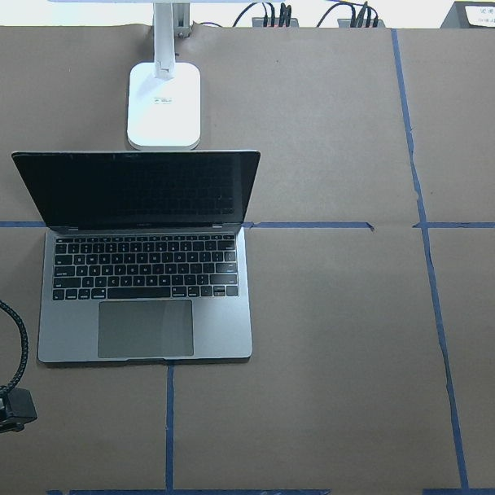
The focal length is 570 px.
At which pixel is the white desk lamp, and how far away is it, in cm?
(164, 94), 96.1 cm
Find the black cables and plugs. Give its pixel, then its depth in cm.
(362, 16), 113.2 cm
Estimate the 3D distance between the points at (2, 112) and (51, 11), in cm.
36.0
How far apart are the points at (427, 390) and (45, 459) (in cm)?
54.1
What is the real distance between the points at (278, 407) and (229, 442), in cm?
8.4
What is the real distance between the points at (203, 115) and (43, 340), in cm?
46.4
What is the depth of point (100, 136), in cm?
95.4
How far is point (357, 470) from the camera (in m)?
0.77
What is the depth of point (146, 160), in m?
0.93
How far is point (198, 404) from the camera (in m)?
0.80
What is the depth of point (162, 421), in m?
0.79
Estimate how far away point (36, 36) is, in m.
1.03
